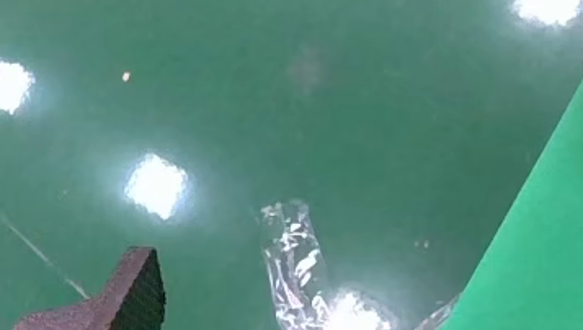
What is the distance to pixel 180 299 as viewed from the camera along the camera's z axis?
37.6 cm

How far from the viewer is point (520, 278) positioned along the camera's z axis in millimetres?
275

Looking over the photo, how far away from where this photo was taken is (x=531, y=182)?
28.1cm

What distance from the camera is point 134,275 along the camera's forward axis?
139 mm
